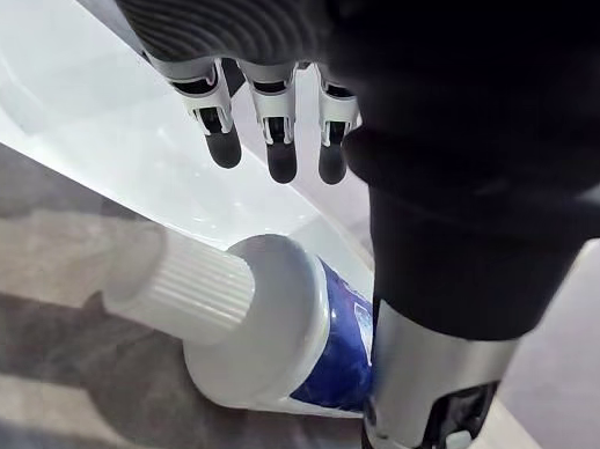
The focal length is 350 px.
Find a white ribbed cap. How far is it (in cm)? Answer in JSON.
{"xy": [173, 284], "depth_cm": 6.1}
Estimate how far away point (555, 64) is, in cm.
4.1
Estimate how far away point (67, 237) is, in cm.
7.4
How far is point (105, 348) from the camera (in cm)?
6.3
